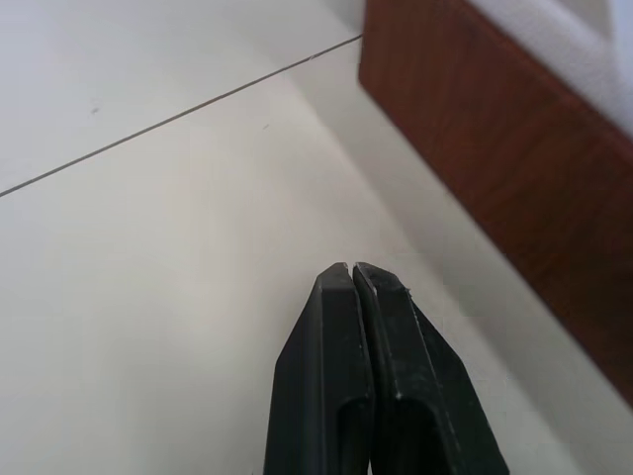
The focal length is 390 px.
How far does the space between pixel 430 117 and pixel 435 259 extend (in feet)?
0.147

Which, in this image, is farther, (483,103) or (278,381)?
(483,103)

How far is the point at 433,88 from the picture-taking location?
115 millimetres

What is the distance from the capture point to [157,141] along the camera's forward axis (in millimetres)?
152

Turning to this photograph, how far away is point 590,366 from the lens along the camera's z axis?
0.107m

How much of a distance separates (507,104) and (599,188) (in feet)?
0.092

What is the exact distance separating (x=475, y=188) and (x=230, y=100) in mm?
102

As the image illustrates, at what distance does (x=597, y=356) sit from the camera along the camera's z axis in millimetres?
103

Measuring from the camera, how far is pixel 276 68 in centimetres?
16.8

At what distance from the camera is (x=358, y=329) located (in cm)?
6.6

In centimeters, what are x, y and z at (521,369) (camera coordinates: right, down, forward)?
(5.7, 3.8, 10.8)

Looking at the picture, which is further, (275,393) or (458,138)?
(458,138)

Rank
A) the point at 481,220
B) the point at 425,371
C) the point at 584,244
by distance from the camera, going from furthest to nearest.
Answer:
the point at 481,220
the point at 584,244
the point at 425,371

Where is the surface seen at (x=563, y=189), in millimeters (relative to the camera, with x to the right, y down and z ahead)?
(57, -10, 89)

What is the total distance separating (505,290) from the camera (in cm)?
11.8

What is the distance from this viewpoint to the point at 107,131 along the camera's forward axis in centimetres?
15.6

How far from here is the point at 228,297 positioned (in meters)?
0.121

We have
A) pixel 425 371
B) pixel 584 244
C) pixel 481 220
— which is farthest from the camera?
pixel 481 220

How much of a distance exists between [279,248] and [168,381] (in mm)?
51

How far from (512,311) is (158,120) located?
0.146m

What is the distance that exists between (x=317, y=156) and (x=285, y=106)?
2.9cm

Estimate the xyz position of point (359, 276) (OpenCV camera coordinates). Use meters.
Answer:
(0.009, 0.009, 0.081)

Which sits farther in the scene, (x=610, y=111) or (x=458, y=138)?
(x=458, y=138)
